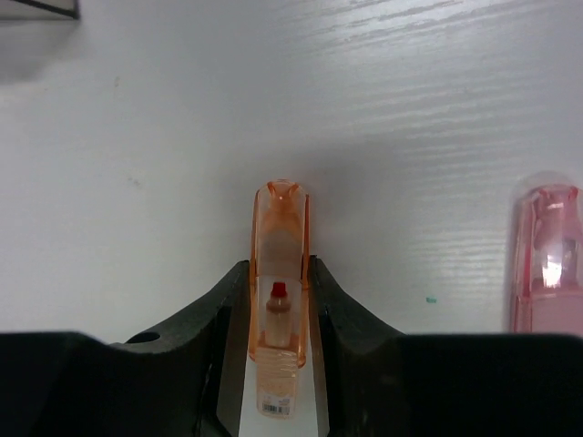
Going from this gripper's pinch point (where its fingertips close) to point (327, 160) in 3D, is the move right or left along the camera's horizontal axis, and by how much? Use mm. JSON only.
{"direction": "right", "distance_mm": 19}

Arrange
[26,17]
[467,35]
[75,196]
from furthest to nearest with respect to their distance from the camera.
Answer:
[75,196], [26,17], [467,35]

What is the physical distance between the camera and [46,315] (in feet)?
0.655

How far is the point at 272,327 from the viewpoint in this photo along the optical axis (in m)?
0.149

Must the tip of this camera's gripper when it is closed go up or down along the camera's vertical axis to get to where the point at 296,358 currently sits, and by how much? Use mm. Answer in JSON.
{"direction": "down", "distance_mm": 39}

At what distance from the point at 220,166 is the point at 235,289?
0.065 meters

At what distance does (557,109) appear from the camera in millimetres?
126

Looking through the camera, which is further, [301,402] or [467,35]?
[301,402]

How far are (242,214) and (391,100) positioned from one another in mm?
77

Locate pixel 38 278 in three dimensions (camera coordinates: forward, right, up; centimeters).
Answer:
(19.2, -13.8, -3.1)

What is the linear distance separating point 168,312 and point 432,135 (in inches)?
5.87

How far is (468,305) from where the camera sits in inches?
6.05

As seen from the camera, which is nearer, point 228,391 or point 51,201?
point 228,391

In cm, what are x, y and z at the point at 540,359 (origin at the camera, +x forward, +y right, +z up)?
(3.2, 2.3, -1.3)

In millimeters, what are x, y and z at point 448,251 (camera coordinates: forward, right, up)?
(148, 64, -13)

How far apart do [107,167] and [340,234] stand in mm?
111

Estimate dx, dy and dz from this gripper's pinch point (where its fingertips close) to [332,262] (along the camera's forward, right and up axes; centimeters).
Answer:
(1.0, 2.3, 0.1)

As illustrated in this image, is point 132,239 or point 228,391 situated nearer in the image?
point 228,391

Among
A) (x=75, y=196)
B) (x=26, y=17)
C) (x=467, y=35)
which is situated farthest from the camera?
(x=75, y=196)

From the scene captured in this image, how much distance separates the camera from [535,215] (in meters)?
0.131

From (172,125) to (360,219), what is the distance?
8.9 centimetres

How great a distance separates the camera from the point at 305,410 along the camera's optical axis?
7.35 inches

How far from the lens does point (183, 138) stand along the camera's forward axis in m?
0.154

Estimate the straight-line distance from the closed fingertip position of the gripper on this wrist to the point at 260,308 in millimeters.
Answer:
19

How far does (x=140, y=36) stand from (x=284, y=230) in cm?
9.8

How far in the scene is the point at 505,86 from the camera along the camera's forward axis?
12.7 centimetres

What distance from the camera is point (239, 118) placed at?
0.147 metres
